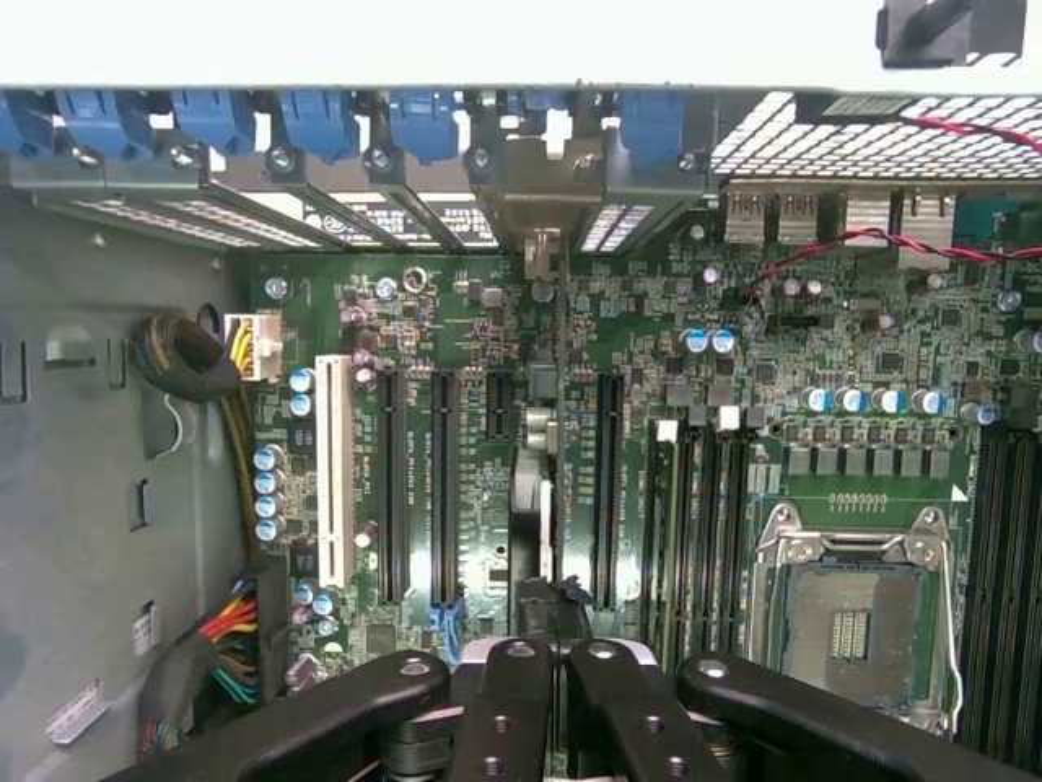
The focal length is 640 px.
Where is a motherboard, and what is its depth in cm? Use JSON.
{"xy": [743, 465], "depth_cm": 23.7}
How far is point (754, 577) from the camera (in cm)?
24.4
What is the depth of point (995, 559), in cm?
24.0
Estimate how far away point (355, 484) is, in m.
0.244
